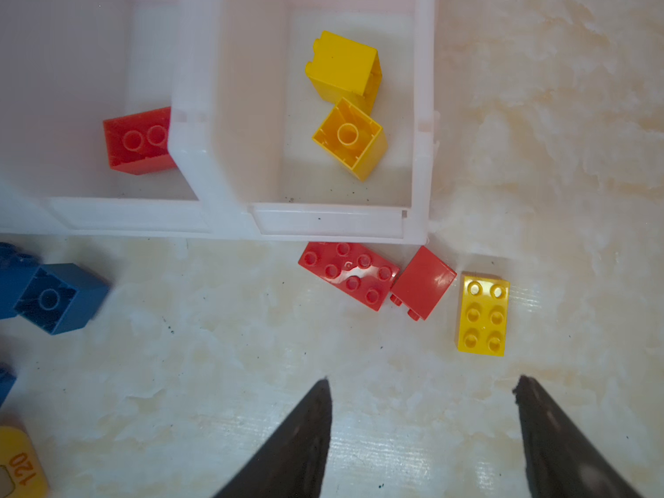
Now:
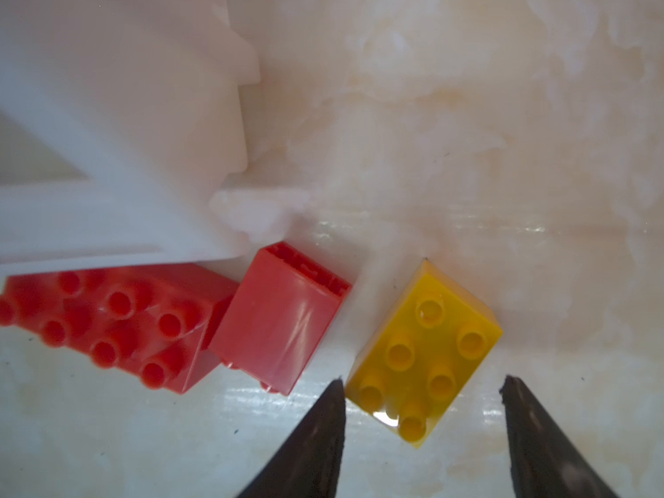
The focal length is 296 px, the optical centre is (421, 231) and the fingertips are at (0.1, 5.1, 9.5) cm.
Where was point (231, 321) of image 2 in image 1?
[403, 280]
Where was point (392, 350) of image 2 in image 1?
[471, 304]
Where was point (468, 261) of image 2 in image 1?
[513, 265]
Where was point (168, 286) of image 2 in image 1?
[381, 258]
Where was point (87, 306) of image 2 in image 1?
[347, 261]
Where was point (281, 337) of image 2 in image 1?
[426, 290]
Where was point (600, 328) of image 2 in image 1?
[579, 309]
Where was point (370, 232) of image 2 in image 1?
[466, 245]
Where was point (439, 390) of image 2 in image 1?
[494, 330]
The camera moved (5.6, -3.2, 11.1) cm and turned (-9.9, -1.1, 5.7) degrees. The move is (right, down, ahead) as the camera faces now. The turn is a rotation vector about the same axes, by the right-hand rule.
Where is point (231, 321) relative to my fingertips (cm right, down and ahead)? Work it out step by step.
Same point in image 1: (403, 280)
Lens distortion: small
Corrected for the turn = (403, 280) rotated by (9.9, 1.1, -5.7) degrees = (411, 230)
Parallax in x = 411 - 231 = 180 px
Pixels from centre = 411 - 421 = -10 px
Depth = (focal length * move right - pixels from centre * move ahead) / parallax = (296 * 5.6 - (-10) * 11.1) / 180 = (1657.6 - (-111)) / 180 = 1768.6 / 180 = 9.8 cm
Right of the camera ~ -6.3 cm
Down from the camera ~ 2.8 cm
From the fingertips = (right, down, depth) - fingertips = (-6.3, 2.8, 9.8) - (0.1, 5.1, 9.5) = (-6.4, -2.3, 0.3) cm
If I closed now, would that point be between the fingertips? no
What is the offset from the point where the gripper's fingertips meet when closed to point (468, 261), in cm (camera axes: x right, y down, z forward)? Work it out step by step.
Same point in image 1: (513, 265)
Lens distortion: small
Corrected for the turn = (513, 265) rotated by (9.9, 1.1, -5.7) degrees = (519, 204)
Parallax in y = 204 - 261 = -57 px
Pixels from centre = 204 - 231 = -27 px
Depth = (focal length * move down - pixels from centre * move ahead) / parallax = (296 * (-3.2) - (-27) * 11.1) / (-57) = (-947.2 - (-299.7)) / (-57) = -647.5 / (-57) = 11.4 cm
Right of the camera = (x - centre x) * depth / focal length = (468 - 421) * 11.4 / 296 = 1.8 cm
Down from the camera = (y - centre y) * depth / focal length = (261 - 231) * 11.4 / 296 = 1.2 cm
From the fingertips = (right, down, depth) - fingertips = (1.8, 1.2, 11.4) - (0.1, 5.1, 9.5) = (1.7, -3.9, 1.9) cm
If I closed now, would that point be between the fingertips? no
